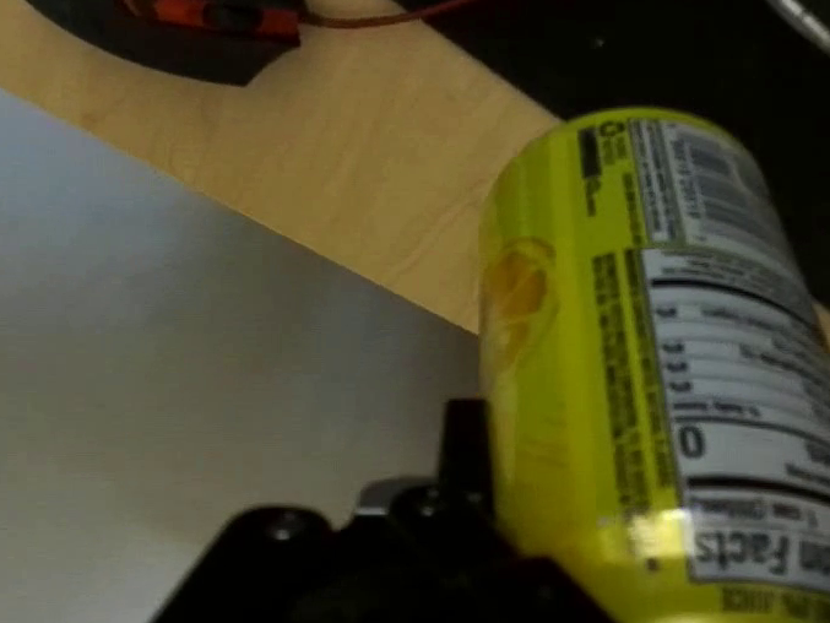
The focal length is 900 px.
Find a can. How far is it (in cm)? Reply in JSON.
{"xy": [685, 482], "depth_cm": 11.8}
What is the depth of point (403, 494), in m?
0.124
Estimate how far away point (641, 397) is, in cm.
12.7
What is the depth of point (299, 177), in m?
0.410
